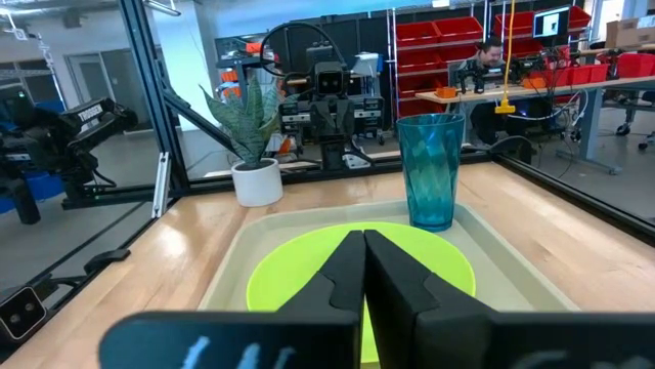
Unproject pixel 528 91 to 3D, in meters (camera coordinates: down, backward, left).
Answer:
(-0.625, -2.186, -1.317)

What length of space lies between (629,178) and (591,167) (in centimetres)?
29.3

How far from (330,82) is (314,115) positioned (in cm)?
6.4

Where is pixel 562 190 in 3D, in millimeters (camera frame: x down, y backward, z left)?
(6, -526, -371)

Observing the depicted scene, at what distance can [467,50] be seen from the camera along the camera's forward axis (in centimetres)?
347.4

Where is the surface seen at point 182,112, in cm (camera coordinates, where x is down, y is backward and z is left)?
(-15.4, -69.2, 30.6)

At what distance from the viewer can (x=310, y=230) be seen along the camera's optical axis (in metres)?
0.530

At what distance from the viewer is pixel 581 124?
2691 mm

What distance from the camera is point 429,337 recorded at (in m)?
0.052

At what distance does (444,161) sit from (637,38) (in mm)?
3157

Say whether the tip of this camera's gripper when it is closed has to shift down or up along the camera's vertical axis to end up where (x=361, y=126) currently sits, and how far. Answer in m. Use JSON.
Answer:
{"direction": "up", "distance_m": 0.126}

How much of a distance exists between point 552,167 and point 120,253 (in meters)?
3.037

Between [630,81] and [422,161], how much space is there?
2649 millimetres

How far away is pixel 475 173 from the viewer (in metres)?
0.668

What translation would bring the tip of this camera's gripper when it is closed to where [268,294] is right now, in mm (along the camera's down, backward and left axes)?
(104, -269, 80)

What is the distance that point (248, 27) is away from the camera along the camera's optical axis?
12.458 feet

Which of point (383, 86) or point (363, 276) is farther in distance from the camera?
point (383, 86)

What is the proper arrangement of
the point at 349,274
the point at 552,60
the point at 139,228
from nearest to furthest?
the point at 349,274 < the point at 139,228 < the point at 552,60

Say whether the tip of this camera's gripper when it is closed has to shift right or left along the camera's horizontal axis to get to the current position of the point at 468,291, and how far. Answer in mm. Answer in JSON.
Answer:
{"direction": "right", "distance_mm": 125}

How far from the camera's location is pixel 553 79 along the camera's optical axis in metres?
2.192

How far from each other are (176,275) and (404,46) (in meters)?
3.588

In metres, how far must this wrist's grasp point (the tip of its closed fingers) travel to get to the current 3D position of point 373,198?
0.521

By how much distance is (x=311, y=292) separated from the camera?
0.065 meters

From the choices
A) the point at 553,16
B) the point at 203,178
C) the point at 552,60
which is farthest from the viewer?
the point at 553,16

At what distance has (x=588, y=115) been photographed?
2.606m

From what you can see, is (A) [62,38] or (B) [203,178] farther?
(A) [62,38]

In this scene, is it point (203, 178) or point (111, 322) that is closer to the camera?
point (111, 322)
